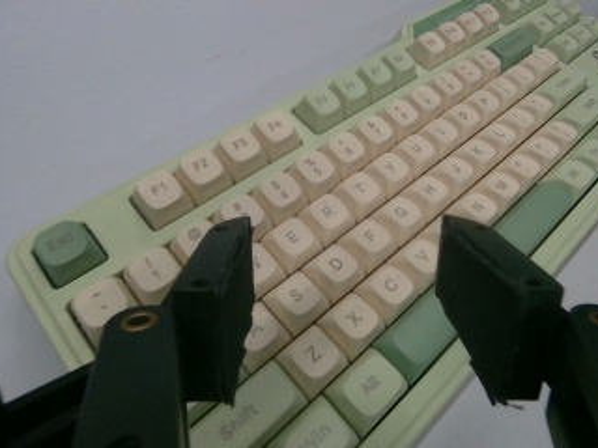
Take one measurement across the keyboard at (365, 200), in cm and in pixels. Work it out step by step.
True size ≈ 13.8 cm
Edges: (305, 91), (466, 380)
Apparent size = √((466 - 305)² + (380 - 91)²) = 331 px
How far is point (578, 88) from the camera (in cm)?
22.9
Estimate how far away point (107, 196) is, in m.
0.16
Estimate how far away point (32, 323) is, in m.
0.16
